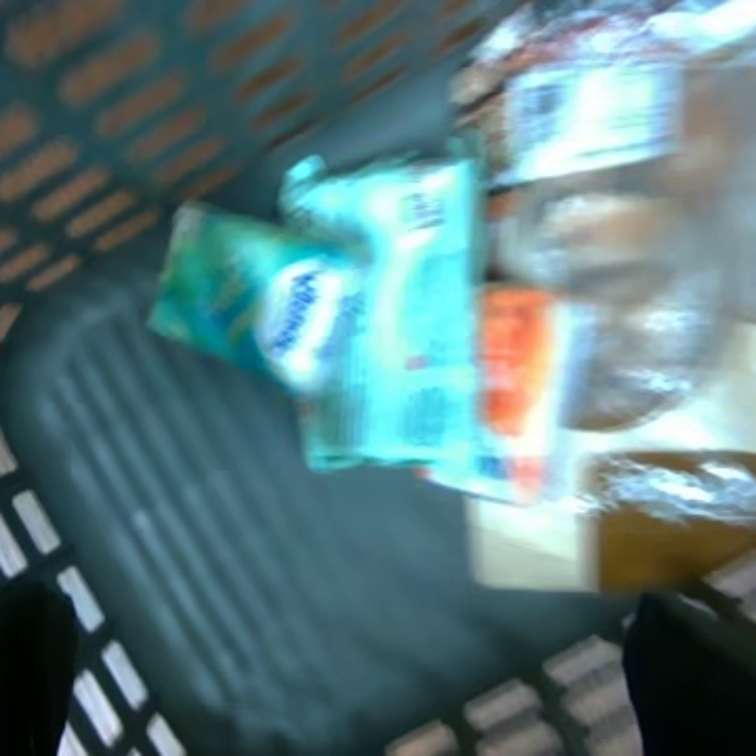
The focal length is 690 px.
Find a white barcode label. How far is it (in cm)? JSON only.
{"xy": [595, 114], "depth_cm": 23.8}
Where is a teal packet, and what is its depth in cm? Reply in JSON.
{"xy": [389, 416], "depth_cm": 24.4}
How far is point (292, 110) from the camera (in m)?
0.237
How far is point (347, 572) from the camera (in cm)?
28.8
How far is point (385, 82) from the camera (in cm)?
25.4
